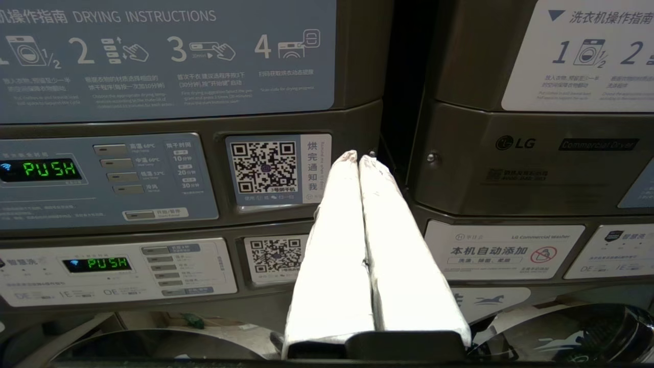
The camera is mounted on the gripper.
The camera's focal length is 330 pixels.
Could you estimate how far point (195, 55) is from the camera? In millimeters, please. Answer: 257 millimeters
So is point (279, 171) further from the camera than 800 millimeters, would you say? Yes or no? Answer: no
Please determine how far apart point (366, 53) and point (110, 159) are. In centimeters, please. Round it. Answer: 25 centimeters
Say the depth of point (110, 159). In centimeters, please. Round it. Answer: 30 centimeters
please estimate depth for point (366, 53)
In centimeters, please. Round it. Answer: 28 centimeters
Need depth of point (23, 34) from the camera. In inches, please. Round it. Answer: 9 inches
